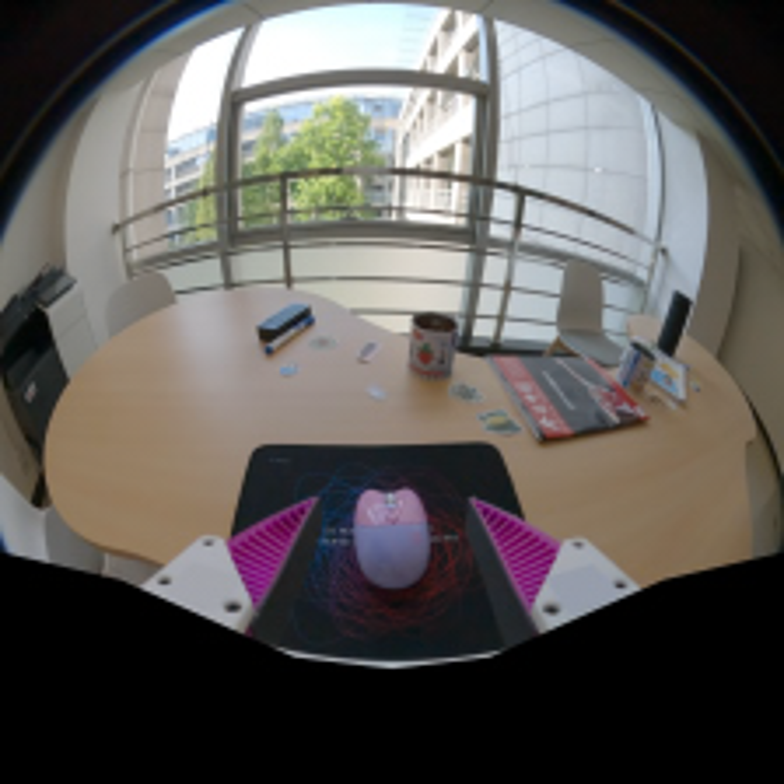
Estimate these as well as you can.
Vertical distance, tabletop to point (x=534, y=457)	0 millimetres
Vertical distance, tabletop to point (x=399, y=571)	32 millimetres
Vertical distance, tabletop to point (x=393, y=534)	41 millimetres
